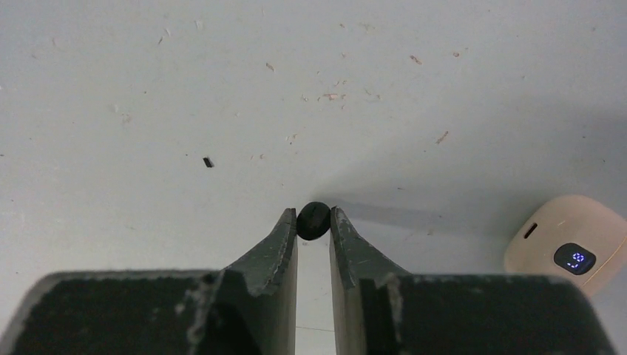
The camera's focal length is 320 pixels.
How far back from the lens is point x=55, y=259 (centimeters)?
Roughly 17 centimeters.
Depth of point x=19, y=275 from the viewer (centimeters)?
About 17 centimeters from the camera.
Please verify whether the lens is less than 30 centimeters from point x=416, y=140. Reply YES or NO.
YES
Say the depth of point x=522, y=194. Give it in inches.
Point x=522, y=194 sits about 6 inches away.
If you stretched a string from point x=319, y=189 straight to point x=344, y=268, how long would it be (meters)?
Approximately 0.08 meters.
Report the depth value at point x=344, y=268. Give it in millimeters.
Roughly 79 millimeters from the viewpoint.
